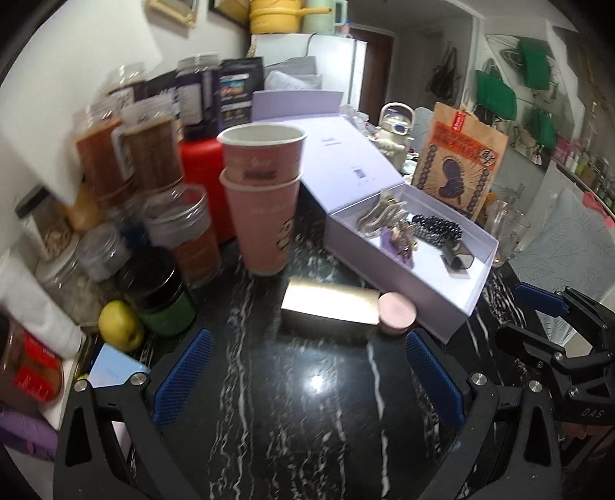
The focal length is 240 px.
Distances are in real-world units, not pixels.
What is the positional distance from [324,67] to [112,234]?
3.465ft

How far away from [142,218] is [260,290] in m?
0.168

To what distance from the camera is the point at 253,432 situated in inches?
6.69

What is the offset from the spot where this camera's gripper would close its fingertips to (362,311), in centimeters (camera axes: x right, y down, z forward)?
(5.7, 1.7, 10.0)

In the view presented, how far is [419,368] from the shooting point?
0.091 metres

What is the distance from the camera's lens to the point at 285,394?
200 millimetres

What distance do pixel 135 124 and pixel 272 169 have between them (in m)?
0.152

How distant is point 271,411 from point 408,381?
144mm

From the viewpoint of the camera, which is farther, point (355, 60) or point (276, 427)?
point (355, 60)

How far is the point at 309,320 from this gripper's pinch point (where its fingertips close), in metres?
0.106

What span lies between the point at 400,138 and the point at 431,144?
0.185m

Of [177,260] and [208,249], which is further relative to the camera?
[208,249]

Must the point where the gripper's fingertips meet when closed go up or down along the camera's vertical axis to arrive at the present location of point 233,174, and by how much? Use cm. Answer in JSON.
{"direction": "up", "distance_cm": 11.5}

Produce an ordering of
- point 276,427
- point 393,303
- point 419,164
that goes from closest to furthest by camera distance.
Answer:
point 276,427, point 393,303, point 419,164

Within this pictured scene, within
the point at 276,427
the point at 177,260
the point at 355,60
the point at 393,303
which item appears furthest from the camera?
the point at 355,60

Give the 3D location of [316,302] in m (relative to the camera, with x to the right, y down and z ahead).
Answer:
(0.010, 0.043, 0.235)

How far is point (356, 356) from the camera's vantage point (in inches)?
9.20

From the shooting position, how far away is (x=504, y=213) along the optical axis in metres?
0.291

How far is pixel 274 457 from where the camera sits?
15.4cm

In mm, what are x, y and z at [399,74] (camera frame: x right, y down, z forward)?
(1358, -2708, 2442)

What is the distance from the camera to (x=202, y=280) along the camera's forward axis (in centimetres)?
27.9

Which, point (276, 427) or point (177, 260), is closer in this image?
point (276, 427)

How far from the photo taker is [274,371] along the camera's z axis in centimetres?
21.7

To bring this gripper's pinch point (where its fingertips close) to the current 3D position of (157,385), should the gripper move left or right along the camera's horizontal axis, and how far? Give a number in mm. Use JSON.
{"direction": "left", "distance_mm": 52}

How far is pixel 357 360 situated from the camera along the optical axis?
23.0 cm

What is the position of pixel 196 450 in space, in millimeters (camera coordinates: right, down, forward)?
(-101, 174, 147)

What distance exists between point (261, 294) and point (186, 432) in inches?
7.32
